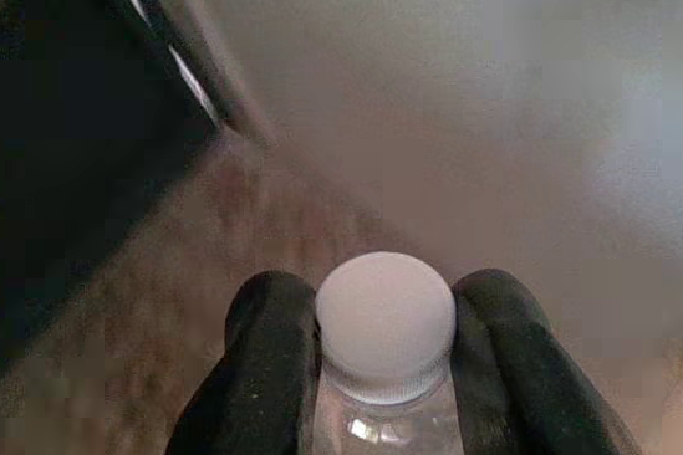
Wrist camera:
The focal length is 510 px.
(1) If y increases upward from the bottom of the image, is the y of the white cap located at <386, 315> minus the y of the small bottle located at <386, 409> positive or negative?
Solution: positive
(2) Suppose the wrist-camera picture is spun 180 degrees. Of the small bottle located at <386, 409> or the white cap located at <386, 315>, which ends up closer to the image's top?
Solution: the small bottle
